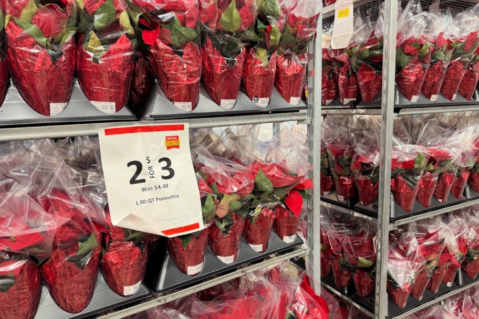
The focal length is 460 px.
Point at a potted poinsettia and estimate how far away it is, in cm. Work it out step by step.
Location: (71, 252)
Edge pixels: (66, 190), (75, 312)
Span in pixels = sqrt((75 - 66)^2 + (312 - 190)^2) = 122 px
Real span: about 24.2 cm
Distance from the camera = focal length * real span / span in pixels = 460 * 24.2 / 122 = 91.2 cm
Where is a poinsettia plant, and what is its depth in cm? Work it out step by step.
Location: (439, 53)
Edge pixels: (431, 100), (448, 10)
Span in pixels = sqrt((448 - 431)^2 + (100 - 10)^2) = 92 px
Real span: about 30.4 cm
Distance from the camera = focal length * real span / span in pixels = 460 * 30.4 / 92 = 152.0 cm
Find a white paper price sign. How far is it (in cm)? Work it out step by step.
Location: (151, 179)
Edge pixels: (125, 127), (178, 234)
Span in pixels = sqrt((178 - 125)^2 + (234 - 127)^2) = 119 px
Real span: about 25.4 cm
Distance from the camera = focal length * real span / span in pixels = 460 * 25.4 / 119 = 98.2 cm
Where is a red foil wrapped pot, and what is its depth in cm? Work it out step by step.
Location: (107, 74)
Edge pixels: (102, 111), (120, 36)
Span in pixels = sqrt((120 - 102)^2 + (111 - 36)^2) = 77 px
Real span: about 15.0 cm
Distance from the camera = focal length * real span / span in pixels = 460 * 15.0 / 77 = 89.6 cm
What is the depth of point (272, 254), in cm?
119.5
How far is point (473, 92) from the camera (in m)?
1.713
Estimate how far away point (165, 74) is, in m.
0.966
